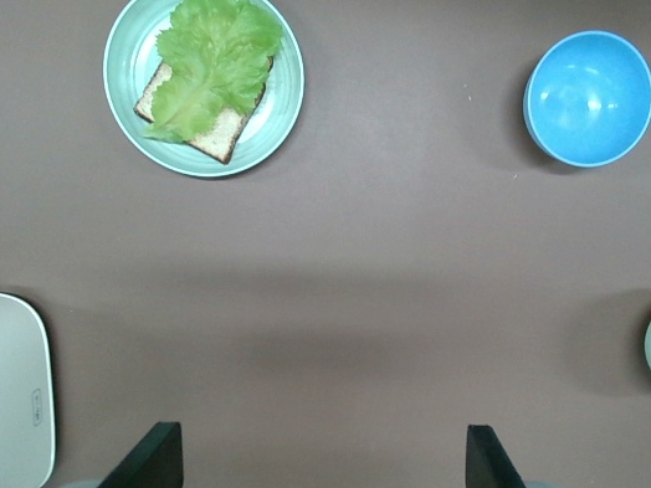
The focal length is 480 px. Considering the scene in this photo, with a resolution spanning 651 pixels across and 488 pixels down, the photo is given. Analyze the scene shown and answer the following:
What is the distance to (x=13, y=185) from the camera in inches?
20.71

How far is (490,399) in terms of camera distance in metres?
0.556

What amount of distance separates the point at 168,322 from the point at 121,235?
0.107m

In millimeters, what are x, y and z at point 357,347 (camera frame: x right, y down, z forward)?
(37, 118, 546)

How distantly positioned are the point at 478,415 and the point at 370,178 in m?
0.308

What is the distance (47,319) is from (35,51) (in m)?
0.281

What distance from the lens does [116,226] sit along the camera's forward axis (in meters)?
0.531

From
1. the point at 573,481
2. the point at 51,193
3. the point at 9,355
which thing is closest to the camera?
the point at 9,355

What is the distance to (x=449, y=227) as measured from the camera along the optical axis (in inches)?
20.89

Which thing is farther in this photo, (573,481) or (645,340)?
(573,481)

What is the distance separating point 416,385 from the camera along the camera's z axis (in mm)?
552

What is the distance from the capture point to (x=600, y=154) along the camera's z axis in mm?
489

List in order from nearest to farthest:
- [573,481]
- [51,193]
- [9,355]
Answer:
[9,355], [51,193], [573,481]

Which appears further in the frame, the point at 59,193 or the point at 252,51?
the point at 59,193

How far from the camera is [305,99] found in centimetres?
51.5

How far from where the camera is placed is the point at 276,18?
1.611 feet

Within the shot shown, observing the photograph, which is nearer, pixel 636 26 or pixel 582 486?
pixel 636 26

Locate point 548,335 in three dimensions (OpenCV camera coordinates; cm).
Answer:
(26.2, 10.8, 54.7)

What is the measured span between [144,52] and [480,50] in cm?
34.8

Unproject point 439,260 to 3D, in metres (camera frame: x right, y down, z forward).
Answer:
(0.128, 0.018, 0.535)

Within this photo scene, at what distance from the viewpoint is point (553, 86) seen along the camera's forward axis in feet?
1.657

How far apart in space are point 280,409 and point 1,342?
0.937 feet

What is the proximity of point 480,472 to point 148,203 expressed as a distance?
474mm
